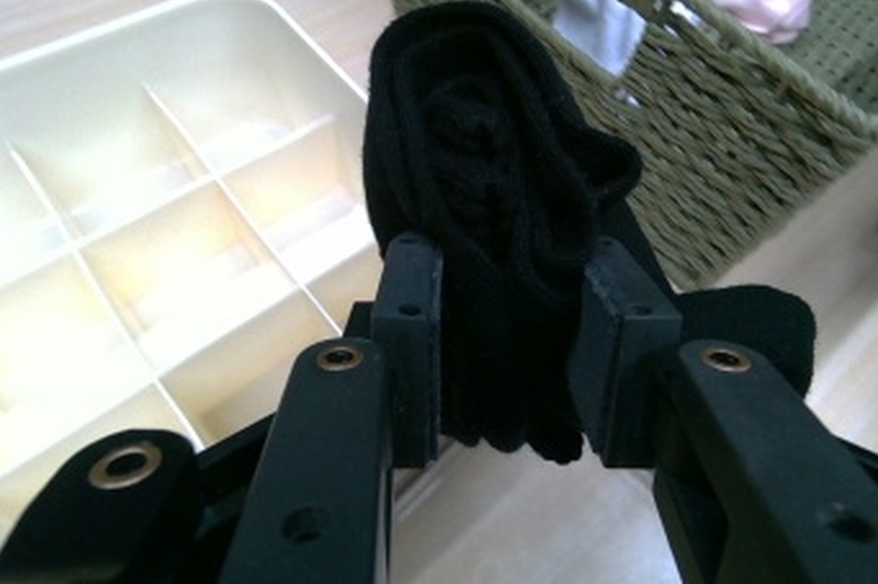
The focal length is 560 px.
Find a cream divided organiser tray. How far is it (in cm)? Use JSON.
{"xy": [73, 250], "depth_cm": 20.2}
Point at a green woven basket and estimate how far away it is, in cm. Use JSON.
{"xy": [742, 106], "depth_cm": 20.2}
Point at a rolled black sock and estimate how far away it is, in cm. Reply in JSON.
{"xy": [498, 225], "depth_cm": 9.6}
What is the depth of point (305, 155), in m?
0.251
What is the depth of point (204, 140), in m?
0.286
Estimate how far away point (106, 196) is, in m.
0.268
